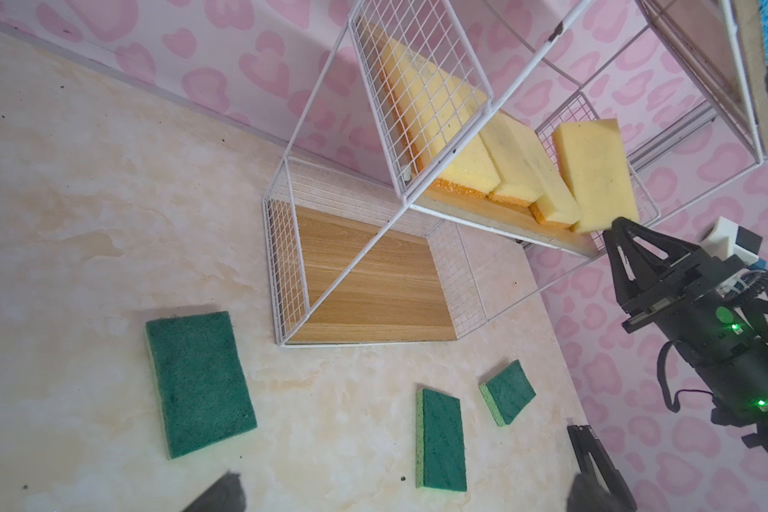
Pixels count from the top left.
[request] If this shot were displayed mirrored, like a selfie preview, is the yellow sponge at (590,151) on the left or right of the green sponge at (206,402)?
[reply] Left
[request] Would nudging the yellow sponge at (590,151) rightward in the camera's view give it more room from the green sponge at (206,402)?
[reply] Yes
